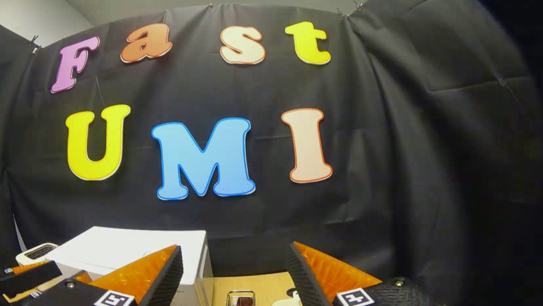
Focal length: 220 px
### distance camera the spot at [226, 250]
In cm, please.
Estimated at 60.6 centimeters.

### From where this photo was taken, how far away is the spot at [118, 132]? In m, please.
Somewhere near 0.561 meters.

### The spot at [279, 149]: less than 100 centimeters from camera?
Yes.

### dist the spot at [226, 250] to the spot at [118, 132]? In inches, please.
Just about 23.0 inches.

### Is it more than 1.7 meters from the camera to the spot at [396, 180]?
No.

